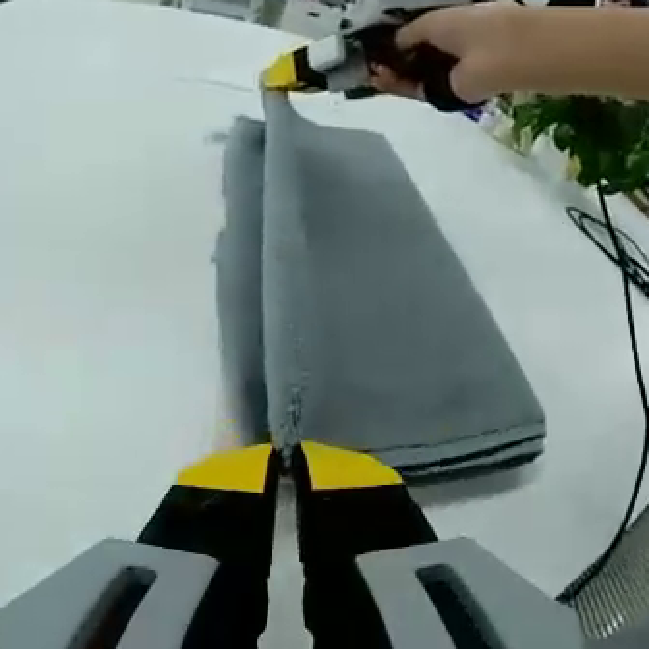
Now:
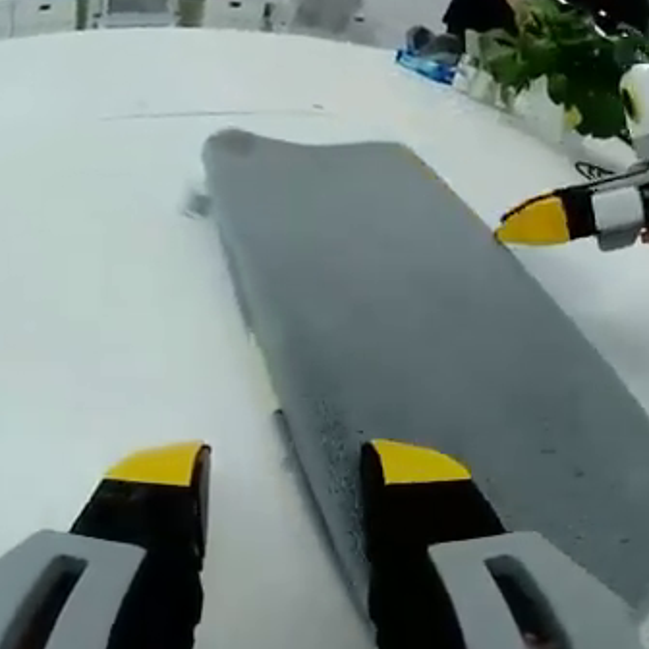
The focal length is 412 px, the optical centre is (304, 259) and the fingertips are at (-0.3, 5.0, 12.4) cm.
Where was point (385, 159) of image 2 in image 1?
[369, 147]
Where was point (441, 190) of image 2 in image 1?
[404, 179]
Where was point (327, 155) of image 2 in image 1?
[327, 136]
